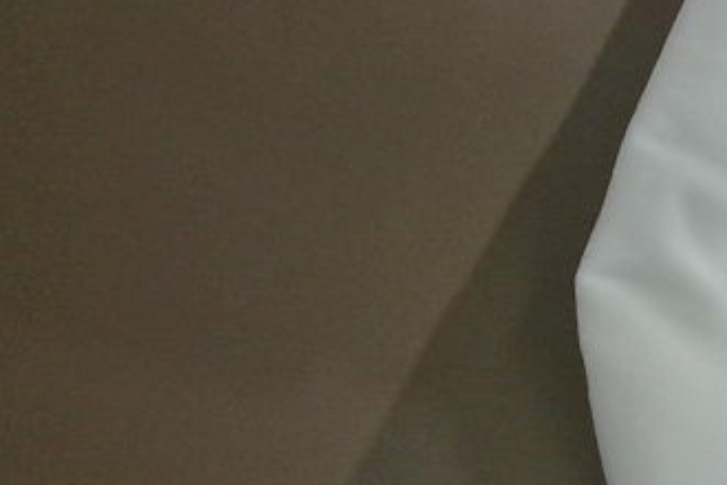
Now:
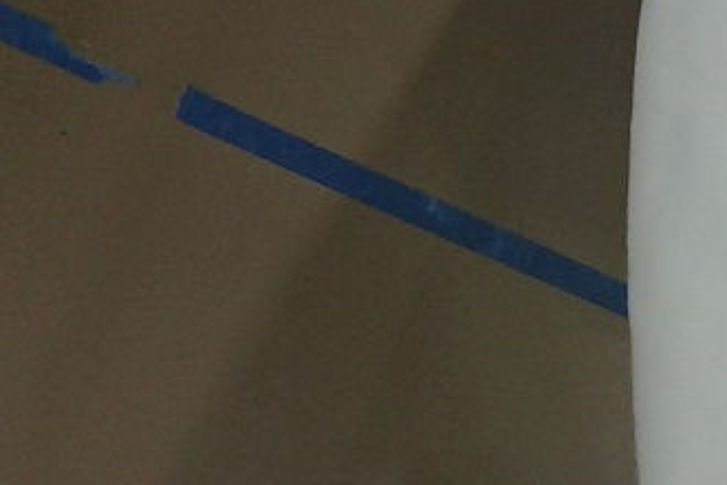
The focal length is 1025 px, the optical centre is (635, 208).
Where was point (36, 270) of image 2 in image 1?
out of view
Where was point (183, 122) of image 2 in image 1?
out of view
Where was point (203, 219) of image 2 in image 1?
out of view
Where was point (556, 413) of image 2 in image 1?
out of view
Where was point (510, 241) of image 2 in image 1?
out of view
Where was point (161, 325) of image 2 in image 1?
out of view
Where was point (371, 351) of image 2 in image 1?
out of view
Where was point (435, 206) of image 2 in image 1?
out of view
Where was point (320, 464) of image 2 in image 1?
out of view
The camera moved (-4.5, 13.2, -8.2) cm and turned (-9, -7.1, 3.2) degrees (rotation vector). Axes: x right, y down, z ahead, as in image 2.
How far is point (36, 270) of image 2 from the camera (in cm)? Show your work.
In image 1: out of view, so can't triangulate
Estimated depth ≈ 28.5 cm
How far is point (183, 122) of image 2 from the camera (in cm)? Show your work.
In image 1: out of view, so can't triangulate
Estimated depth ≈ 28.4 cm
